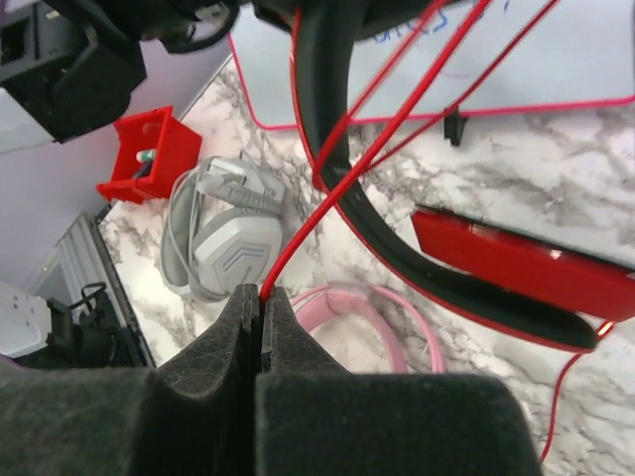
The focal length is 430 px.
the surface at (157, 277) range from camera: 0.630 m.
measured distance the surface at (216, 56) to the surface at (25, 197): 0.410 m.
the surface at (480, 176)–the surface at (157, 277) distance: 0.461 m.
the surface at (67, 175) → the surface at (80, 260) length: 0.153 m.
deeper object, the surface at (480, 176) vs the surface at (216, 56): The surface at (216, 56).
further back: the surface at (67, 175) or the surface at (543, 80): The surface at (67, 175).
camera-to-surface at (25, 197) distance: 0.695 m.
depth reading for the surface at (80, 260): 0.739 m.
